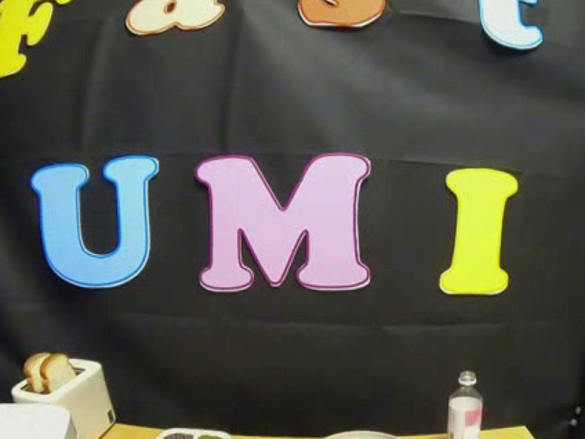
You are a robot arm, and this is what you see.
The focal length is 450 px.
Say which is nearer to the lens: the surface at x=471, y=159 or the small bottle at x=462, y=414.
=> The small bottle at x=462, y=414.
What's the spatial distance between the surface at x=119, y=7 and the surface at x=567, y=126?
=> 1117mm.
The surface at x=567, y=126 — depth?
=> 846mm.
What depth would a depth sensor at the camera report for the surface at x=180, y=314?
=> 912mm.
